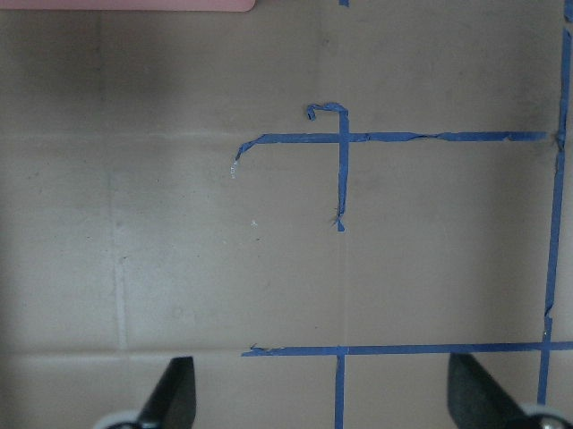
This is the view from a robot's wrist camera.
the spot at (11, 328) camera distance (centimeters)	47
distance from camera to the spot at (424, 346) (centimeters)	48
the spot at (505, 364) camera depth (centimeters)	49
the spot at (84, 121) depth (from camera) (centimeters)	44
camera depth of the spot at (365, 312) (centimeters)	48
